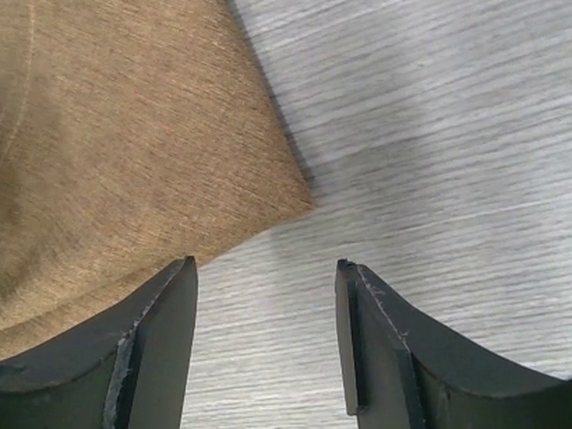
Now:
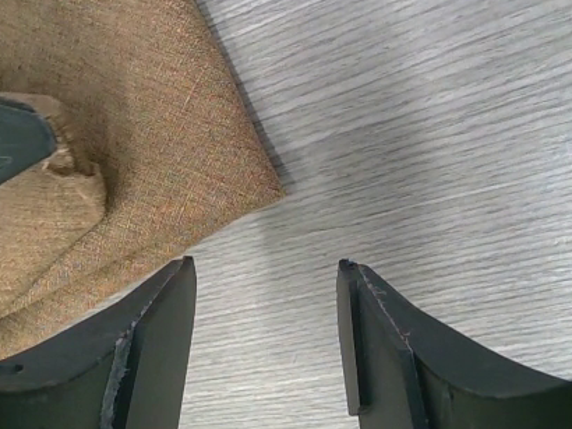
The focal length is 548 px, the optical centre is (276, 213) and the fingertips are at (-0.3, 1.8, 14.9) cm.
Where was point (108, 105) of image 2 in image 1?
[142, 115]
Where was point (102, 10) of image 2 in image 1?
[139, 22]
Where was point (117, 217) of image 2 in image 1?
[148, 225]
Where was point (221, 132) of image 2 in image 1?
[255, 144]
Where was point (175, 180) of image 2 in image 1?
[207, 190]
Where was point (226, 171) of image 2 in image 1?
[259, 182]
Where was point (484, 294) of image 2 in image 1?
[513, 310]
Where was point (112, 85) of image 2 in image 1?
[147, 96]
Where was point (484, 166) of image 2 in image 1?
[517, 184]
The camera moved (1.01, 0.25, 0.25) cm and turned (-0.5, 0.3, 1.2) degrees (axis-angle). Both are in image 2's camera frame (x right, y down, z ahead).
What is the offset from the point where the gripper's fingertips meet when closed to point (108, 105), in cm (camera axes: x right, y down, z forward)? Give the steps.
In image 1: (142, 115)
Lens distortion: small
Without the rotation = (142, 115) rotated by (0.5, -0.3, -1.2) degrees = (137, 113)
Parallax in x = 137 − 108 = 29 px
Pixels from centre = 137 − 276 = -139 px
Depth = (focal length × move right − pixels from centre × move ahead) / parallax = (548 × 1.01 − (-139) × 0.25) / 29 = (553.48 − (-34.75)) / 29 = 588.23 / 29 = 20.3 cm
Right of the camera = (x − centre x) × depth / focal length = (108 − 276) × 20.3 / 548 = -6.2 cm
Down from the camera = (y − centre y) × depth / focal length = (105 − 213) × 20.3 / 548 = -4.0 cm
From the fingertips = (right, down, depth) − fingertips = (-6.2, -4.0, 20.3) − (-0.3, 1.8, 14.9) = (-5.9, -5.8, 5.4) cm
Between the fingers? no
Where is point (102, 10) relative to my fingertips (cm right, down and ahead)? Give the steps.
In image 1: (139, 22)
Lens distortion: small
Without the rotation = (139, 22) rotated by (0.5, -0.3, -1.2) degrees = (131, 19)
Parallax in x = 131 − 102 = 29 px
Pixels from centre = 131 − 276 = -145 px
Depth = (focal length × move right − pixels from centre × move ahead) / parallax = (548 × 1.01 − (-145) × 0.25) / 29 = (553.48 − (-36.25)) / 29 = 589.73 / 29 = 20.3 cm
Right of the camera = (x − centre x) × depth / focal length = (102 − 276) × 20.3 / 548 = -6.4 cm
Down from the camera = (y − centre y) × depth / focal length = (10 − 213) × 20.3 / 548 = -7.5 cm
From the fingertips = (right, down, depth) − fingertips = (-6.4, -7.5, 20.3) − (-0.3, 1.8, 14.9) = (-6.1, -9.3, 5.4) cm
Between the fingers? no
